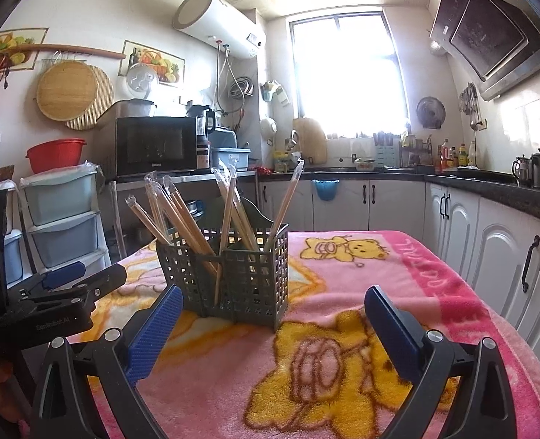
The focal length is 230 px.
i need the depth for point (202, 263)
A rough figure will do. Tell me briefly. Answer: Relative to the camera, point (202, 263) sits at a depth of 0.28 m.
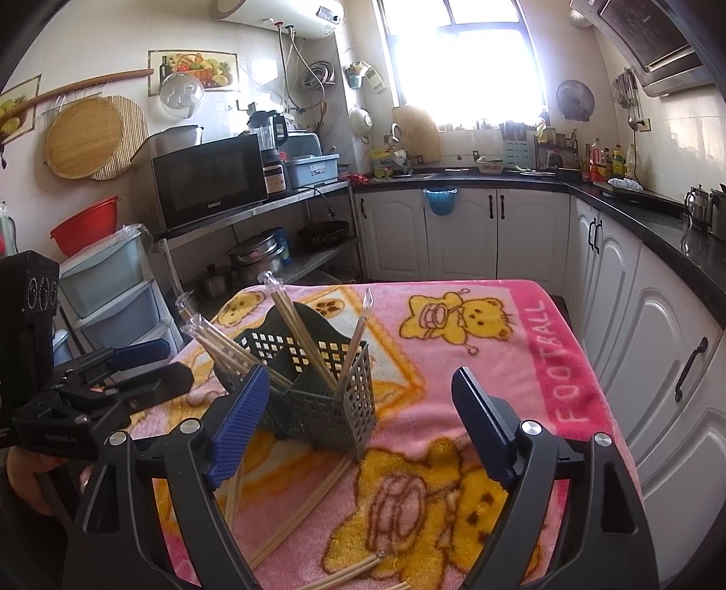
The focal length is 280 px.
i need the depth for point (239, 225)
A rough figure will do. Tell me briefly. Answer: Relative to the camera, point (239, 225) sits at a depth of 1.35 m.
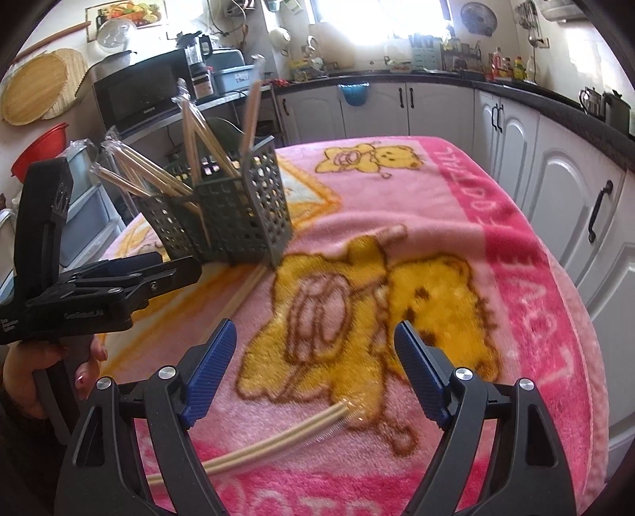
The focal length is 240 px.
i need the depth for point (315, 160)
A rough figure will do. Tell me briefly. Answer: Relative to the camera, point (315, 160) sits at a depth of 0.48 m.
